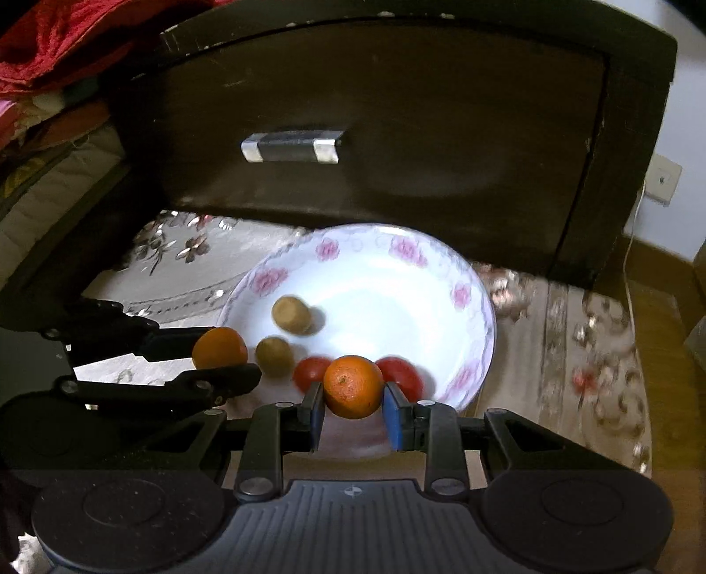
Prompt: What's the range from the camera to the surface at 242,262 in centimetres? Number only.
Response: 29.2

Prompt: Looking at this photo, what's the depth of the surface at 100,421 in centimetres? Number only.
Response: 7.7

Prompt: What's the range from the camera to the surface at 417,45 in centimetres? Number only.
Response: 15.0

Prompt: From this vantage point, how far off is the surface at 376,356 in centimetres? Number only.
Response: 21.0

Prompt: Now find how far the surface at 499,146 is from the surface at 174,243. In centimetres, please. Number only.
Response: 33.7

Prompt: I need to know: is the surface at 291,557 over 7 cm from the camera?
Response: No

